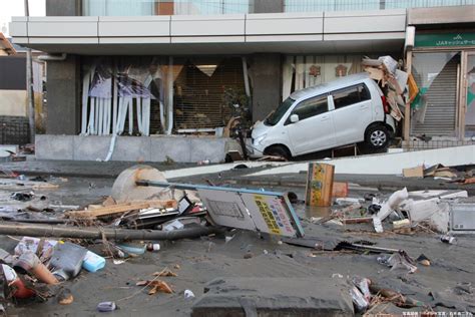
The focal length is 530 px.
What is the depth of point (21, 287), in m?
4.19
